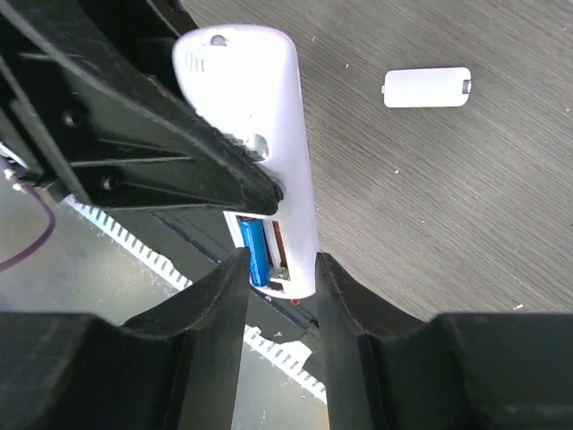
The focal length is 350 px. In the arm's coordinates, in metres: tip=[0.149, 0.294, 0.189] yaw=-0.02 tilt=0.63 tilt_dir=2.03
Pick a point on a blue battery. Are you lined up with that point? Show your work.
Blue battery: at (252, 227)
Going straight down, the gripper lands at: (292, 243)
Offset right in the image ≈ -0.018 m
Offset up in the image ≈ 0.008 m
Image right, in the arm's axes = (cos(yaw), sin(yaw)) = (cos(-0.02), sin(-0.02)) = (1.000, -0.020)
Image up, in the arm's axes = (-sin(yaw), cos(yaw)) = (0.020, 1.000)
Move = offset right × image right + offset up × image up = -0.018 × (1.000, -0.020) + 0.008 × (0.020, 1.000) = (-0.018, 0.008) m
Goal = tip + move = (0.149, 0.294) + (-0.018, 0.008) = (0.131, 0.302) m
Distance to move = √((-0.018)² + 0.008²) = 0.01970 m
Lined up (within 0.02 m)? 0.01970 < 0.02, so yes
